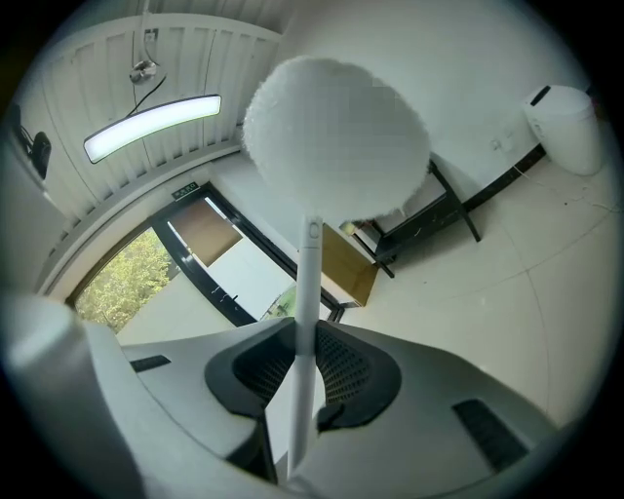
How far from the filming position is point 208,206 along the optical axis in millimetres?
1824

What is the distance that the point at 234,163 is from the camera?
6.282 ft

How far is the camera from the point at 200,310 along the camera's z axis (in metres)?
1.323

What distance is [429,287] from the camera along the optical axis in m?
1.056

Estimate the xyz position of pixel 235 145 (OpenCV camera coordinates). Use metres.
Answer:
(-1.150, -1.550, 1.907)

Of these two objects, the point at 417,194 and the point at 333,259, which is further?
the point at 333,259

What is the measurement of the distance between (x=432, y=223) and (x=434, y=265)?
16.89 inches

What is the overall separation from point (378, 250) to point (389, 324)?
0.797 metres

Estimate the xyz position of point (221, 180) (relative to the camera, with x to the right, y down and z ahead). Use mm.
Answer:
(-1169, -860, 1718)

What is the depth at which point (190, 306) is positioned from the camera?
1290mm

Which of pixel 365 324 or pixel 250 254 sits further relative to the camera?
pixel 250 254

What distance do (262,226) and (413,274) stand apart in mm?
1838

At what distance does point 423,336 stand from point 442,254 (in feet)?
2.695

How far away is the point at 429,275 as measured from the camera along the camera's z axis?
3.751ft

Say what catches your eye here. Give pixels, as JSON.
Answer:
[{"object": "handle", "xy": [304, 332]}]

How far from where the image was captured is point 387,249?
1470 mm

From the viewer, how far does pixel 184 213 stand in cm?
162.3
